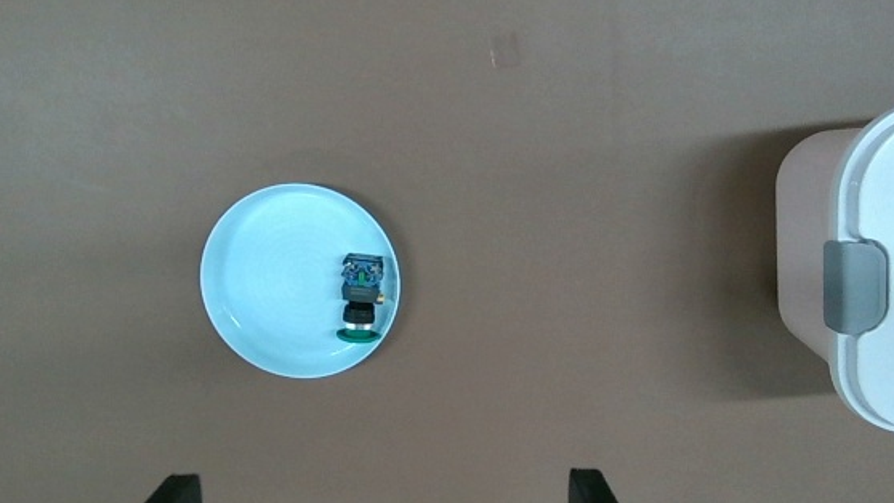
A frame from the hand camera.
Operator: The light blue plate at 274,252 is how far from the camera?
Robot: Roughly 0.58 meters
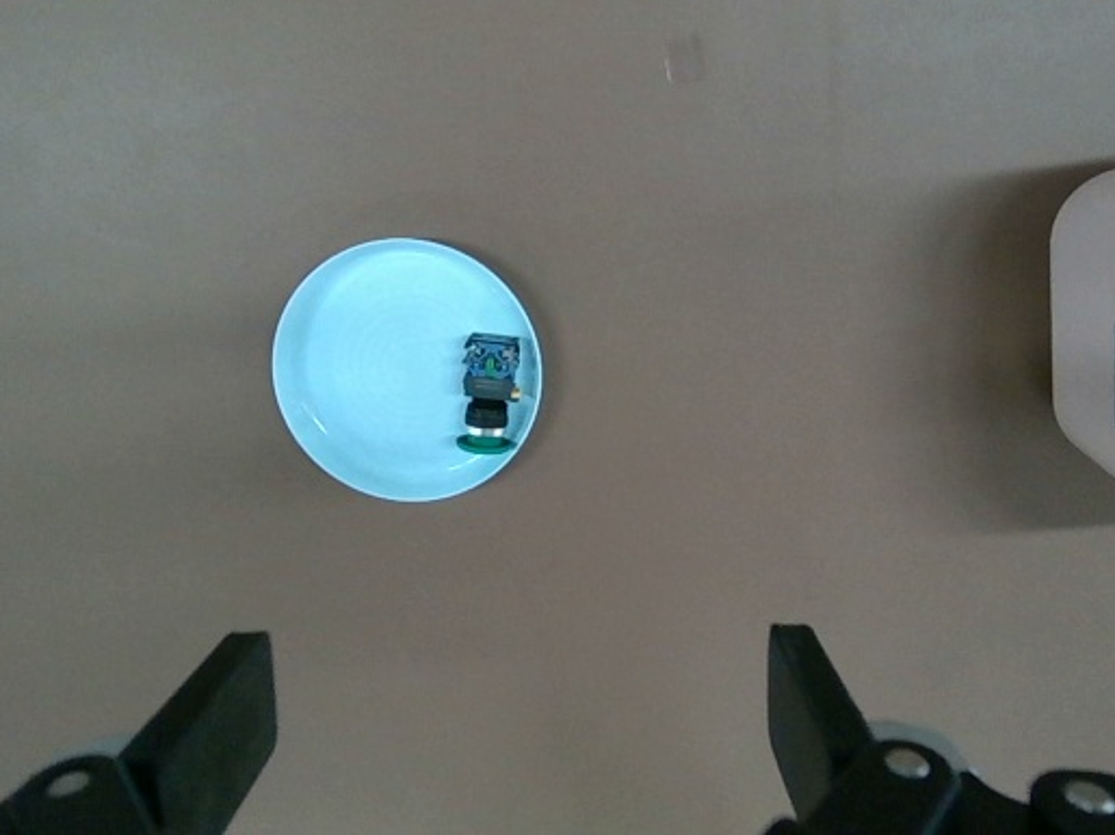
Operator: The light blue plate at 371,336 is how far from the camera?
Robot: Roughly 0.58 meters
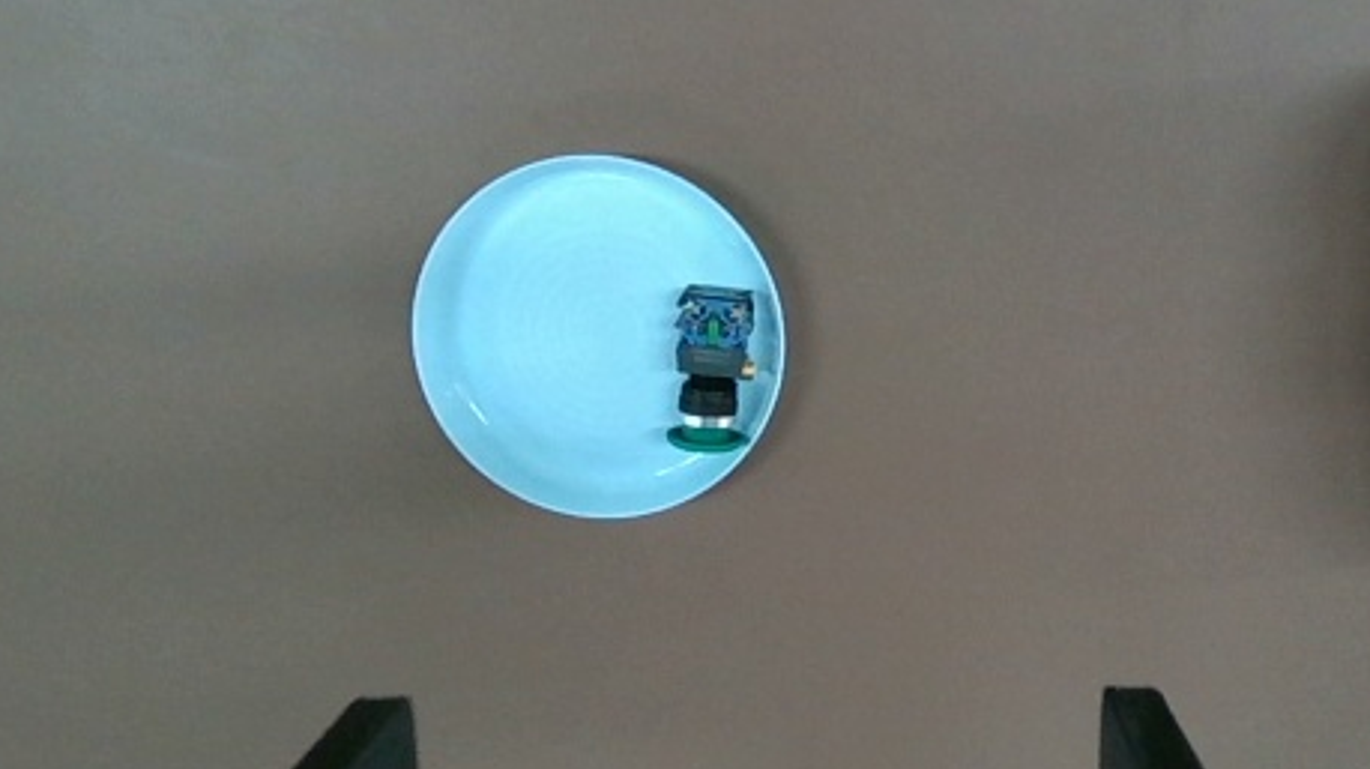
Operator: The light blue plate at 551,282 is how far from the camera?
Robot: Roughly 0.58 meters
